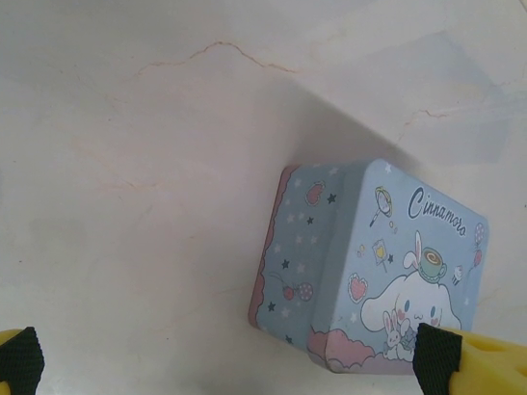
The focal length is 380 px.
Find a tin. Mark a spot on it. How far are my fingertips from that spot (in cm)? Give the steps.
Where the fingertips would meet: pixel (225, 347), depth ~ 9.4 cm
Tin: pixel (373, 275), depth ~ 22.8 cm
Ahead = object depth - fingertip depth = 22.8 - 9.4 = 13.4 cm
Right of the fingertips ~ 9.1 cm
Down from the fingertips ~ 0.6 cm
Straight-line distance = sqrt(ahead**2 + right**2 + down**2) = sqrt(13.4**2 + 9.1**2 + 0.6**2) = 16.2 cm
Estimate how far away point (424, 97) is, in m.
0.385
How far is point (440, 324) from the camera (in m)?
0.276
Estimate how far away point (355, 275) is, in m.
0.219
